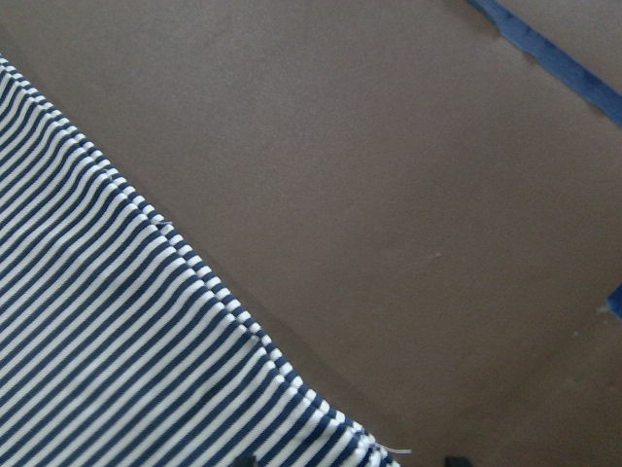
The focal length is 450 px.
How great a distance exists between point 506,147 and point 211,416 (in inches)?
5.97

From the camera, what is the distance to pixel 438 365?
0.163 m

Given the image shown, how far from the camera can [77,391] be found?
0.581 ft

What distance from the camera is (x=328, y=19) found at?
7.83 inches

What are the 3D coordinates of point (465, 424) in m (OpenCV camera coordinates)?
(0.054, 0.068, 0.157)

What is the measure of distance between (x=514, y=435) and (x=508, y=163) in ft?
0.323

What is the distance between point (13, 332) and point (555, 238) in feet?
0.722

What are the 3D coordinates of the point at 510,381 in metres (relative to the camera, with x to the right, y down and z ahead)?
(0.070, 0.053, 0.158)

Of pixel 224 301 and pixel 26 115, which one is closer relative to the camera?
pixel 224 301

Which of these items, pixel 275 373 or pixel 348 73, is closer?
pixel 275 373

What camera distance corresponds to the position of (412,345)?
16.6 centimetres

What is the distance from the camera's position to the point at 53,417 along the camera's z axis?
0.176 metres

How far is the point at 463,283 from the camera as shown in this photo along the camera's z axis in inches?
6.59

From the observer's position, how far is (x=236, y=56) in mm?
202

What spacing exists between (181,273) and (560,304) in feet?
0.469

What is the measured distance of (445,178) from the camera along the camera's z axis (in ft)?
0.579

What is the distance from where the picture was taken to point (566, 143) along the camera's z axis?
0.172 m

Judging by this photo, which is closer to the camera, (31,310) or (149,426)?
(149,426)

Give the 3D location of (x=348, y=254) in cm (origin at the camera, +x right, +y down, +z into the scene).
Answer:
(1.4, 0.9, 17.6)

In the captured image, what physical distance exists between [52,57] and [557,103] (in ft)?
0.751

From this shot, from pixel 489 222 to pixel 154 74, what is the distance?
0.526ft
